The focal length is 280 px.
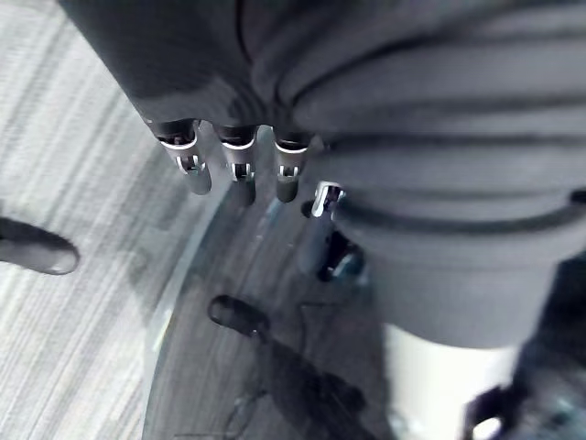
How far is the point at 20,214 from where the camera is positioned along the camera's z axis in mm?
444

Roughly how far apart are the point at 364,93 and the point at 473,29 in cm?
2.6

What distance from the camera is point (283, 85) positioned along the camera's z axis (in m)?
0.076

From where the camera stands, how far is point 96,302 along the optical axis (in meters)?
0.522

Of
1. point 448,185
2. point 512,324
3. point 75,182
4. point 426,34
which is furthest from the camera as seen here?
point 75,182

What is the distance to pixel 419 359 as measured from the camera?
0.452ft

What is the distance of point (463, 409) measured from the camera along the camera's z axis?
14.2cm

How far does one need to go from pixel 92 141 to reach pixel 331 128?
52.5cm

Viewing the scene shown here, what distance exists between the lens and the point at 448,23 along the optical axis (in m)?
0.060

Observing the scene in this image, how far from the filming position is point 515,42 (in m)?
0.061

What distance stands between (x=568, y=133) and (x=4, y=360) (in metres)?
0.770

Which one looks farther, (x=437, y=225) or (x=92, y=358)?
(x=92, y=358)

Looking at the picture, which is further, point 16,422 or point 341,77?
point 16,422

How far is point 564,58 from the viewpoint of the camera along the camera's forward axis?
0.205ft

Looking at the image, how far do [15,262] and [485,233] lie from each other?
62.6 cm

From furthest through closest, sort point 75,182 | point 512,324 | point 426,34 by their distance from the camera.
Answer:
point 75,182 > point 512,324 > point 426,34

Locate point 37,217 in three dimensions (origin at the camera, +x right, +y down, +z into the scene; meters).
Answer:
(-0.431, -0.017, 0.455)

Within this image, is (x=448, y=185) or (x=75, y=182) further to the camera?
(x=75, y=182)

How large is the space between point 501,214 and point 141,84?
12.1 cm

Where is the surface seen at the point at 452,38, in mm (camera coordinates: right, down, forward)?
(34, -43, 62)

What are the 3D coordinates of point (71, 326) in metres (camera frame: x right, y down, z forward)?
(-0.425, 0.184, 0.515)

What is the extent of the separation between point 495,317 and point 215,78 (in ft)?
0.445

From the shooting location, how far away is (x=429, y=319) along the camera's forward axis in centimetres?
12.3
